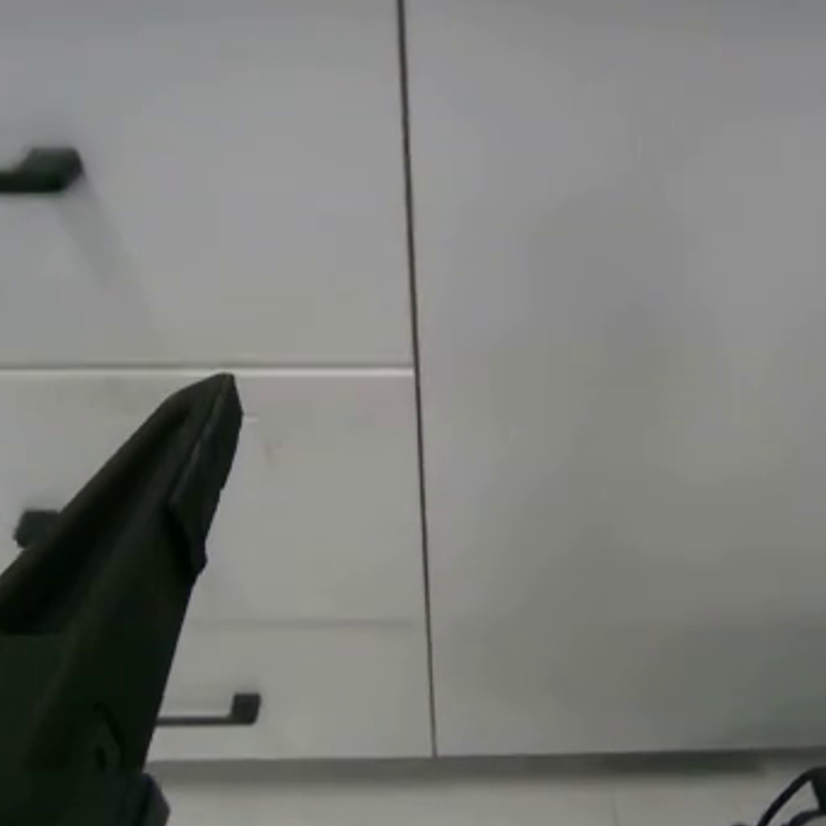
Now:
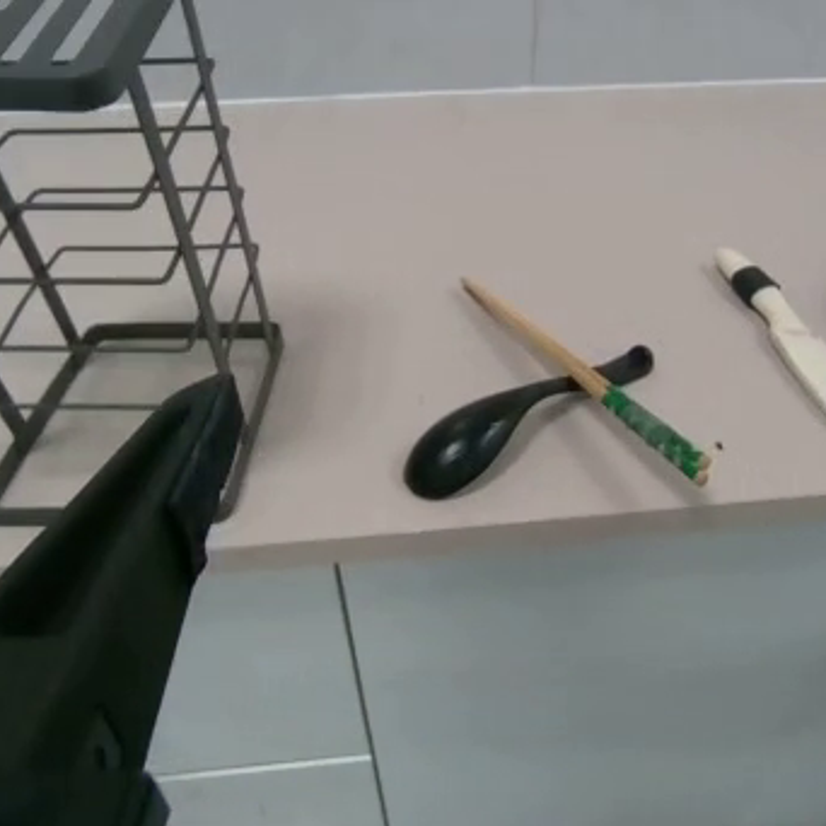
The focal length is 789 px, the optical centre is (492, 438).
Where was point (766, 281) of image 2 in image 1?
out of view
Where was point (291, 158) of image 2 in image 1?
out of view
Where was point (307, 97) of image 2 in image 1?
out of view
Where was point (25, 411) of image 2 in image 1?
out of view
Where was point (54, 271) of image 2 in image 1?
out of view
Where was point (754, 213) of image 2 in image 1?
out of view
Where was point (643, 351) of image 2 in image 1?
out of view
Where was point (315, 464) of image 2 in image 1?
out of view
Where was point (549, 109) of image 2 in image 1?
out of view
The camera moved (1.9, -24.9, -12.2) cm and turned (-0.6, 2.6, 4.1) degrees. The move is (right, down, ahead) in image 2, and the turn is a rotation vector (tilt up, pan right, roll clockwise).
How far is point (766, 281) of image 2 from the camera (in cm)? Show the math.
Match in image 1: out of view, so can't triangulate
Depth ≈ 50.2 cm
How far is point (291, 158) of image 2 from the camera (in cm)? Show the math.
Match in image 1: out of view, so can't triangulate
Depth ≈ 69.1 cm
